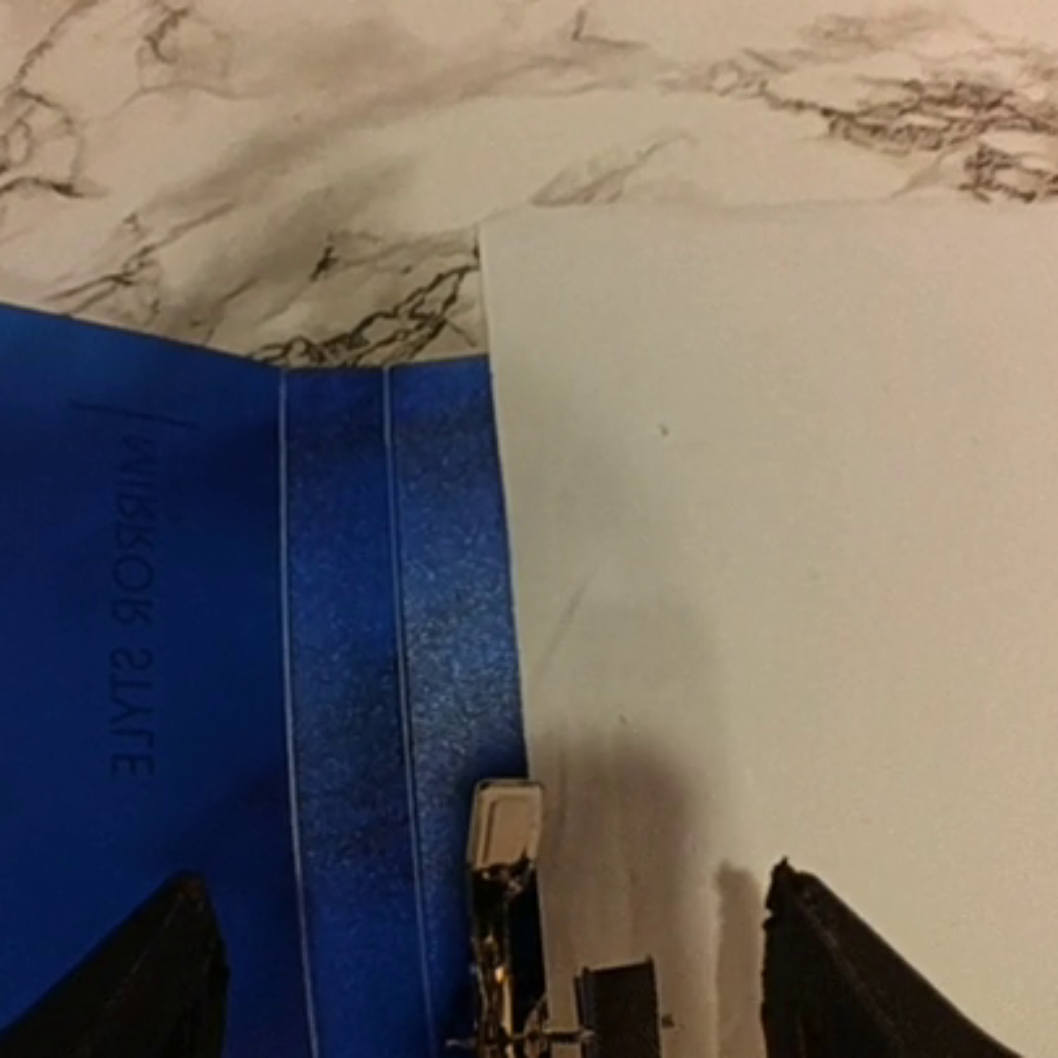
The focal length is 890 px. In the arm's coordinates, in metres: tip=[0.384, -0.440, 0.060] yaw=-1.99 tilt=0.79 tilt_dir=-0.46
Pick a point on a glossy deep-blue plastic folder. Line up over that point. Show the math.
Glossy deep-blue plastic folder: at (56, 613)
Where the gripper would land: (485, 902)
Gap right in the image ≈ -0.064 m
Gap up in the image ≈ 0.037 m
Image right, in the arm's axes = (cos(yaw), sin(yaw)) = (cos(-1.99), sin(-1.99)) = (-0.407, -0.913)
Image up, in the arm's axes = (-sin(yaw), cos(yaw)) = (0.913, -0.407)
Move = gap right × image right + gap up × image up = -0.064 × (-0.407, -0.913) + 0.037 × (0.913, -0.407) = (0.060, 0.043) m
Goal = tip + move = (0.384, -0.440) + (0.060, 0.043) = (0.444, -0.397) m
Distance to move = √(0.060² + 0.043²) = 0.074 m
Already lined up (within 0.02 m)? 0.074 ≥ 0.02, so no
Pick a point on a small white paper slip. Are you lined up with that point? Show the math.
Small white paper slip: at (923, 509)
Where the gripper would land: (485, 902)
Gap right in the image ≈ 0.082 m
Gap up in the image ≈ 0.064 m
Image right, in the arm's axes = (cos(yaw), sin(yaw)) = (cos(-1.99), sin(-1.99)) = (-0.407, -0.913)
Image up, in the arm's axes = (-sin(yaw), cos(yaw)) = (0.913, -0.407)
Move = gap right × image right + gap up × image up = 0.082 × (-0.407, -0.913) + 0.064 × (0.913, -0.407) = (0.025, -0.101) m
Goal = tip + move = (0.384, -0.440) + (0.025, -0.101) = (0.409, -0.541) m
Distance to move = √(0.025² + (-0.101)²) = 0.104 m
Lined up (within 0.02 m)? 0.104 ≥ 0.02, so no
